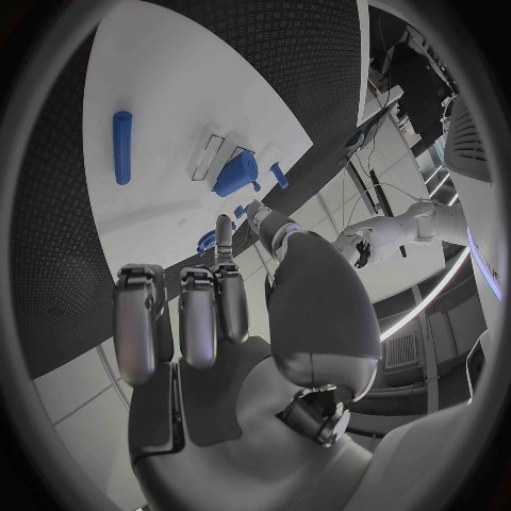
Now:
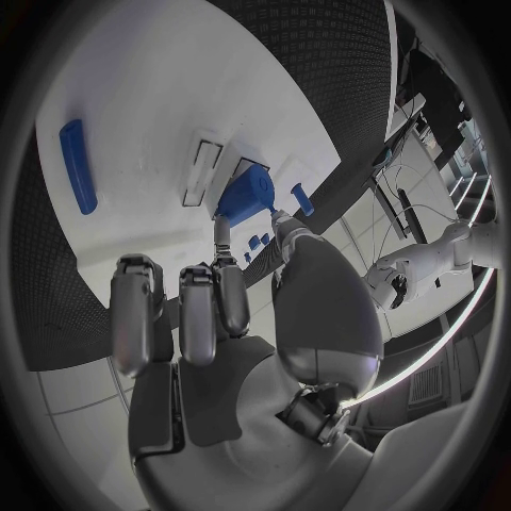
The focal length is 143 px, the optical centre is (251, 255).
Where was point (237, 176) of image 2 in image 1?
[232, 158]
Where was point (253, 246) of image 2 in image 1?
[238, 215]
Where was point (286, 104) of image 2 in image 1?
[269, 107]
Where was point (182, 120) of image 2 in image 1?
[199, 120]
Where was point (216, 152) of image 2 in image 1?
[220, 142]
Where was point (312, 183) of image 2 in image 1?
[287, 163]
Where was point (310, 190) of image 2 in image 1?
[286, 168]
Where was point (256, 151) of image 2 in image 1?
[245, 140]
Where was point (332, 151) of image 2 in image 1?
[305, 138]
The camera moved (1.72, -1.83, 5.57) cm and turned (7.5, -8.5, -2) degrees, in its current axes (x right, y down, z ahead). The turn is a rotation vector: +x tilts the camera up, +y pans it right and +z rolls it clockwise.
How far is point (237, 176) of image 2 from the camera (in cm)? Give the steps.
Match in image 1: (232, 158)
Lens distortion: too large to triangulate
Depth by eye ≈ 12.0 cm
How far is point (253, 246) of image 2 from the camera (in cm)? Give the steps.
Match in image 1: (238, 215)
Lens distortion: too large to triangulate
Depth by eye ≈ 29.0 cm
